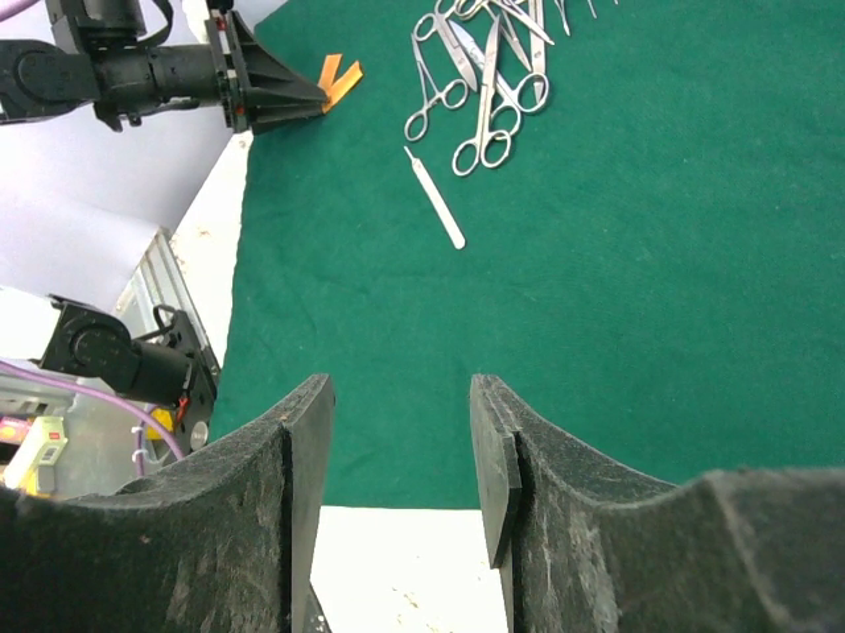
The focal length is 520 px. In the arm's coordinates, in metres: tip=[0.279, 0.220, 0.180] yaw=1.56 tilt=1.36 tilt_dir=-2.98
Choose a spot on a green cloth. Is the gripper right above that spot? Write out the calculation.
Green cloth: pixel (647, 277)
Going straight down, the gripper lands at: (605, 453)
Offset right in the picture ≈ 0.038 m
Offset up in the picture ≈ 0.087 m
Picture right, in the arm's axes = (cos(yaw), sin(yaw)) = (cos(1.56), sin(1.56)) = (0.011, 1.000)
Picture up, in the arm's axes = (-sin(yaw), cos(yaw)) = (-1.000, 0.011)
Move = offset right · picture right + offset up · picture up = 0.038 · (0.011, 1.000) + 0.087 · (-1.000, 0.011) = (-0.087, 0.039) m
Target = tip + move = (0.279, 0.220) + (-0.087, 0.039) = (0.192, 0.259) m
Length of the move = √((-0.087)² + 0.039²) = 0.095 m
Lined up (within 0.02 m)? 0.095 ≥ 0.02, so no
